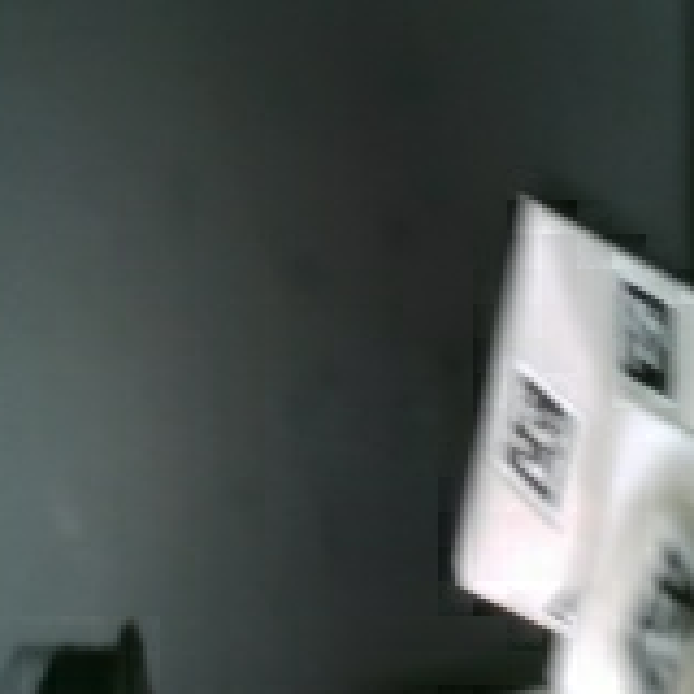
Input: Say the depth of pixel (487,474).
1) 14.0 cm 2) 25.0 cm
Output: 2
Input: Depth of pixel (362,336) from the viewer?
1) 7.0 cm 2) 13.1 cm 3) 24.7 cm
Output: 3
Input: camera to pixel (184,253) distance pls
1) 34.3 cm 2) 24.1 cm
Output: 2
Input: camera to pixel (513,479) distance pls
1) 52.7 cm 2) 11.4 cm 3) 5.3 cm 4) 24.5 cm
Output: 4
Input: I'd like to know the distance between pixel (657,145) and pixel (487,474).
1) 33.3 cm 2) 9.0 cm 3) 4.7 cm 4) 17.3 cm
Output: 2
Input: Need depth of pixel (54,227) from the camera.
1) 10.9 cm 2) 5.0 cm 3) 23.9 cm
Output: 3
